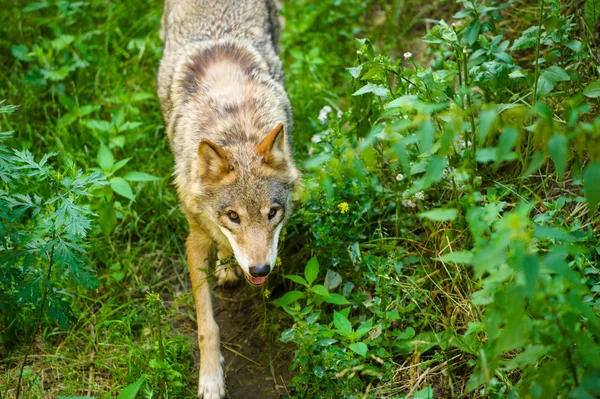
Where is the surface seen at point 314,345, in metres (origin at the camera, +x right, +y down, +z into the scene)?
(0.09, 0.87, 7.17)

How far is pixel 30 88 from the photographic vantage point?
1172cm

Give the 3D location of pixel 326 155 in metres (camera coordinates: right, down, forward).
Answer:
(0.17, -0.28, 7.77)

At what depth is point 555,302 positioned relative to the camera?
517 cm

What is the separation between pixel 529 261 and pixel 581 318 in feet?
6.81

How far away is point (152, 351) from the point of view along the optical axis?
828 cm

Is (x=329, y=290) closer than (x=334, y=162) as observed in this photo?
No

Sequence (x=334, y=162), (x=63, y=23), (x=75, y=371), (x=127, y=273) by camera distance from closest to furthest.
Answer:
1. (x=334, y=162)
2. (x=75, y=371)
3. (x=127, y=273)
4. (x=63, y=23)

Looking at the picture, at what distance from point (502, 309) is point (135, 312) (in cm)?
438

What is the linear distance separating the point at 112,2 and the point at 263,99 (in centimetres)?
546

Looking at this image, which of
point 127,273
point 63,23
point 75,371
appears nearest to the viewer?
point 75,371

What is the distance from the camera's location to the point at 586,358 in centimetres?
487

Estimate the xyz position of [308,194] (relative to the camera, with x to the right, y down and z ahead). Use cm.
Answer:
(6, -3, 818)

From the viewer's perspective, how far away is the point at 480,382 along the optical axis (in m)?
5.70

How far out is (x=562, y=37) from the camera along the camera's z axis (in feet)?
26.1

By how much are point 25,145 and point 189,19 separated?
71.7 inches

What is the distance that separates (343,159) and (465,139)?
1091 millimetres

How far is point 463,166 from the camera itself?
6.17 metres

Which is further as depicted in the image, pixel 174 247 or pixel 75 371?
pixel 174 247

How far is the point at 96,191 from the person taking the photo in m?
9.59

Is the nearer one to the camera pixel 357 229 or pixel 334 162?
pixel 334 162

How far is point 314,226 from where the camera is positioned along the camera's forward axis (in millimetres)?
8617

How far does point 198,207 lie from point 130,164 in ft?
9.31
